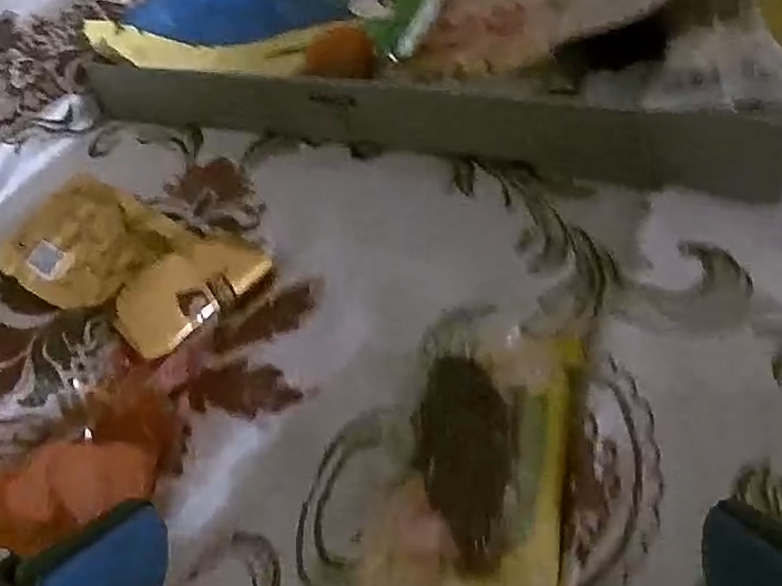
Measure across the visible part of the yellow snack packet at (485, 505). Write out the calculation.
True size ≈ 4.9 cm
Edge pixels: (387, 499), (562, 510)
Apparent size = √((562 − 387)² + (510 − 499)²) = 175 px
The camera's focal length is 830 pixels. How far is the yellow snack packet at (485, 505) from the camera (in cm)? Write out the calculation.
Depth = focal length × true size / apparent size = 830 × 4.9 / 175 = 23.2 cm
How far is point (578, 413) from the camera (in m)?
0.235
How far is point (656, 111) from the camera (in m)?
0.277
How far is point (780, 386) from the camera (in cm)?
22.6
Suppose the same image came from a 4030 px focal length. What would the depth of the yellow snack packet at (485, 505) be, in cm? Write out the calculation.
Depth = focal length × true size / apparent size = 4030 × 4.9 / 175 = 112.8 cm
